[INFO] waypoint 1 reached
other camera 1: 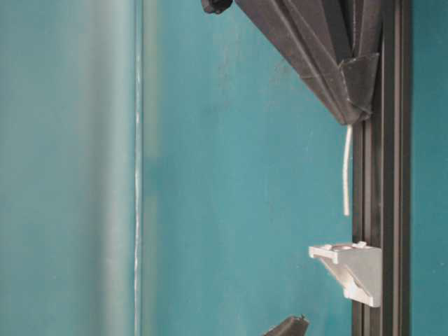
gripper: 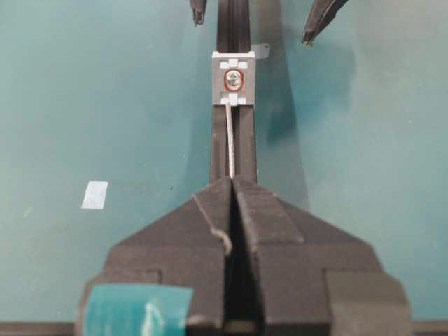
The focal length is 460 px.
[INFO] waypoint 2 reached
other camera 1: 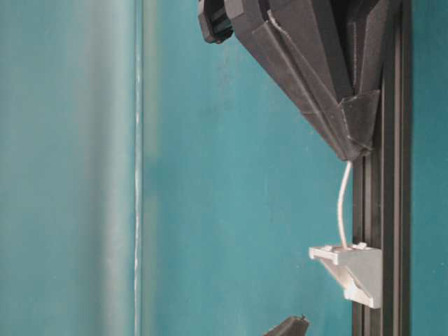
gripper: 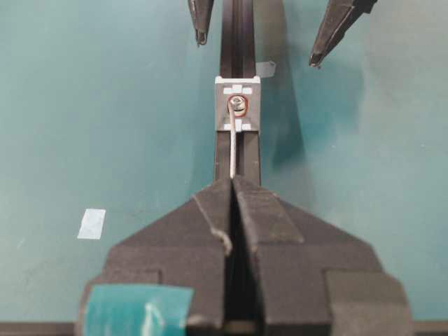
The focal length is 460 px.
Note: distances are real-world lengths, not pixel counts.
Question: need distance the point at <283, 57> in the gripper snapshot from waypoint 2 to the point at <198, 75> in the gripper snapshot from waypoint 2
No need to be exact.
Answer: 60mm

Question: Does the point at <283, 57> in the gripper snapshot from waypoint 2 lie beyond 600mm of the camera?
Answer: No

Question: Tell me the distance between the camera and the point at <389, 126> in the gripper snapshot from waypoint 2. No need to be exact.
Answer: 263mm

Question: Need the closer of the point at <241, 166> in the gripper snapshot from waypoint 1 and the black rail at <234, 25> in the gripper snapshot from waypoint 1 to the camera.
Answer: The point at <241, 166> in the gripper snapshot from waypoint 1

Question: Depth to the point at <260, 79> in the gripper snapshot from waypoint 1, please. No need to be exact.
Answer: 289mm

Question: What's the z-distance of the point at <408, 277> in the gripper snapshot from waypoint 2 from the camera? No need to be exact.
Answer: 199mm

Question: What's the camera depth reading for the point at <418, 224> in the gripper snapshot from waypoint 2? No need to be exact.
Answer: 217mm

